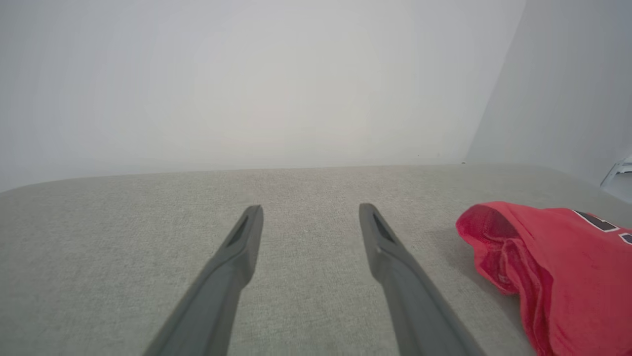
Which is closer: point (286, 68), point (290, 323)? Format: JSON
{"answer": "point (290, 323)"}
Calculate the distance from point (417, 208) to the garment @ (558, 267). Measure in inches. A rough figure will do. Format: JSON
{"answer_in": 6}
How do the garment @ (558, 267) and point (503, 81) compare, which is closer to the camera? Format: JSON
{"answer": "garment @ (558, 267)"}
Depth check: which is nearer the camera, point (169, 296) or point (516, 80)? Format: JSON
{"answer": "point (169, 296)"}
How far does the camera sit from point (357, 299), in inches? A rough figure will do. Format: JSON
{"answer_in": 8}
